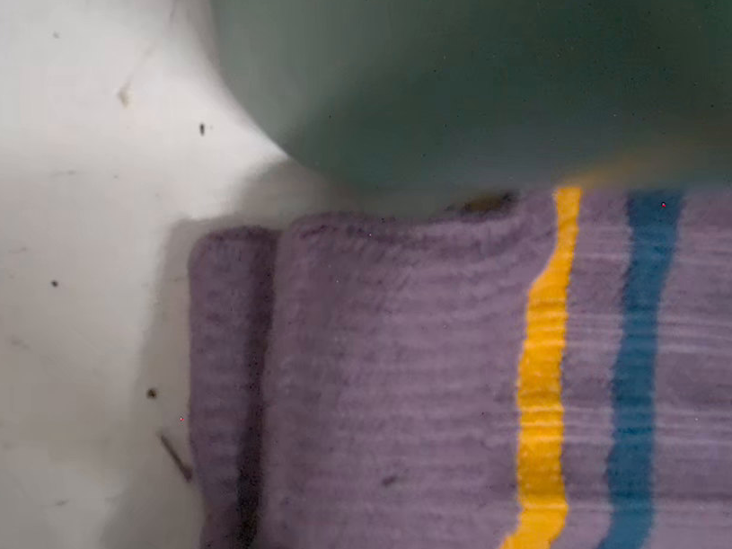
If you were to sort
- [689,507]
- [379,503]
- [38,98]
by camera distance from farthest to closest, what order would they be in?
[689,507]
[379,503]
[38,98]

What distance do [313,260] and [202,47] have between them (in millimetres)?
35

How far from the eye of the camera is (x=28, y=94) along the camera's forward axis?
79 mm

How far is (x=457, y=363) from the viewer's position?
0.340 ft

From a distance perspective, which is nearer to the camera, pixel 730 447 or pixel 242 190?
pixel 242 190

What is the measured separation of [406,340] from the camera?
0.099 m

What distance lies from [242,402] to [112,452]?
2.2 centimetres

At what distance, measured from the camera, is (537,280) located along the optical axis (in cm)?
10.9

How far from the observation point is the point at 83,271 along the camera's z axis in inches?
3.30

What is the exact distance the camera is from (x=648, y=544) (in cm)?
12.0

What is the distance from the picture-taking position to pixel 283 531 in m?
0.094

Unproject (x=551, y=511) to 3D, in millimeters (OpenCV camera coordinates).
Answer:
(28, 37, 113)

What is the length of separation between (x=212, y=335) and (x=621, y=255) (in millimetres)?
67

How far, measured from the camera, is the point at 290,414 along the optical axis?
9.4cm

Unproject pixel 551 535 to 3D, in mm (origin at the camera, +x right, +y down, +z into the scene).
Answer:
(28, 41, 113)

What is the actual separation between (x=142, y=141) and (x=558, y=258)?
0.069 meters

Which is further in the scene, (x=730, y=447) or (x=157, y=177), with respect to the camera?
(x=730, y=447)

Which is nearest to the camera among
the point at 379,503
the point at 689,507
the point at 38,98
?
the point at 38,98

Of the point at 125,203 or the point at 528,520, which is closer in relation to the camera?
the point at 125,203

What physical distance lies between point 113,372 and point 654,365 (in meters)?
0.089

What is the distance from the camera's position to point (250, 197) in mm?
93

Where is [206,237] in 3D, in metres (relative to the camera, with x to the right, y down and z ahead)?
(-0.025, -0.005, 0.090)
